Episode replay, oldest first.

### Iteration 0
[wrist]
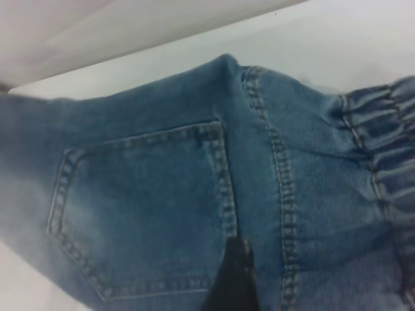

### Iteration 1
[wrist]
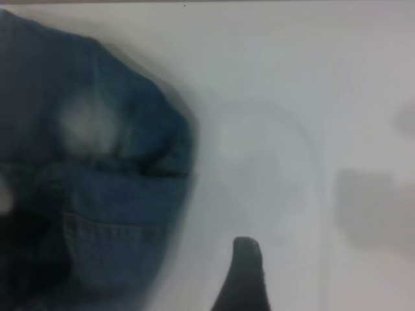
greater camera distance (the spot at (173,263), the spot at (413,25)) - the spot at (173,263)
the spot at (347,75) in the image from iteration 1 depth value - 0.31 m
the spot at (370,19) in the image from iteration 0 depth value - 0.28 m
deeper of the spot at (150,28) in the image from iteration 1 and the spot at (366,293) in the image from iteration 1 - the spot at (150,28) in the image from iteration 1
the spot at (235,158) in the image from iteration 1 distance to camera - 0.34 m
